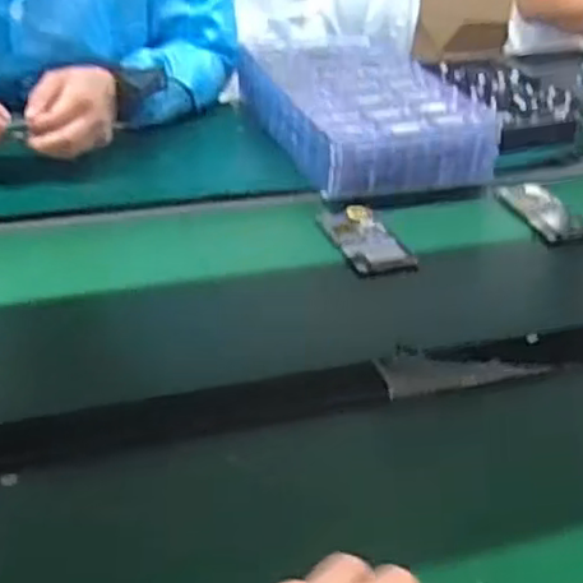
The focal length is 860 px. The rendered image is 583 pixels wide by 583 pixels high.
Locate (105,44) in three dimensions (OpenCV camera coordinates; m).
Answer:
(-0.240, -0.319, 1.131)

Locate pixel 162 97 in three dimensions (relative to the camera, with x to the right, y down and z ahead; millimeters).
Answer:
(-157, -238, 1068)

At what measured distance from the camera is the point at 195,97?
110.4 centimetres

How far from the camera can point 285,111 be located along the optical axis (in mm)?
1062

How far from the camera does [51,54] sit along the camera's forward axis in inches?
44.06

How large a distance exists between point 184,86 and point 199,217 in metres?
0.249

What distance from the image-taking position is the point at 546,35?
63.80 inches

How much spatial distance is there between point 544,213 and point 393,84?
0.264 meters

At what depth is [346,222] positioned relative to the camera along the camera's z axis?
90.5 centimetres

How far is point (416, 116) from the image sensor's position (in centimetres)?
99.2

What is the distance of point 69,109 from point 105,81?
0.207 ft

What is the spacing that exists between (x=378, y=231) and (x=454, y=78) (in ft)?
1.347

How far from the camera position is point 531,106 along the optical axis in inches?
45.11

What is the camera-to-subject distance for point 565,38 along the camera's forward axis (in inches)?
63.13

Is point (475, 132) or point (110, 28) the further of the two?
point (110, 28)

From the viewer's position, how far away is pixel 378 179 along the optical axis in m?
0.952

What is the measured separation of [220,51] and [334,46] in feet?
0.537

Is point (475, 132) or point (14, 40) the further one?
point (14, 40)

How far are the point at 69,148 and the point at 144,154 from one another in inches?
8.25

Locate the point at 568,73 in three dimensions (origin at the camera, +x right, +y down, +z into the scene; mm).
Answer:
(424, -334, 1303)

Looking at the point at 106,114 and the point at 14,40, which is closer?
the point at 106,114

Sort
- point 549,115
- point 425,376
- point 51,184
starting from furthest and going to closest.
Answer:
1. point 549,115
2. point 51,184
3. point 425,376

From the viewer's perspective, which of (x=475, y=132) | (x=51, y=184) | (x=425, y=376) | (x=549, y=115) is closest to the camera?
(x=425, y=376)
